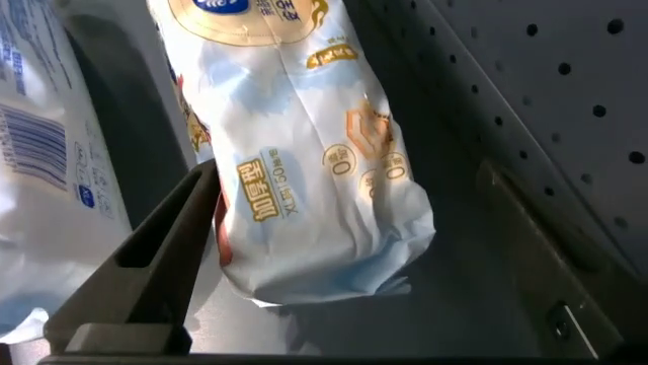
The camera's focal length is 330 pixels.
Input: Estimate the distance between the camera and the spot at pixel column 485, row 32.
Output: 20.2cm
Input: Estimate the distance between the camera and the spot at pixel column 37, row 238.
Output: 10.5cm
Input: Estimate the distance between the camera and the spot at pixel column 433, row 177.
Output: 24.3cm
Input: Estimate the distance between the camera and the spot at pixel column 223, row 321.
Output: 18.3cm
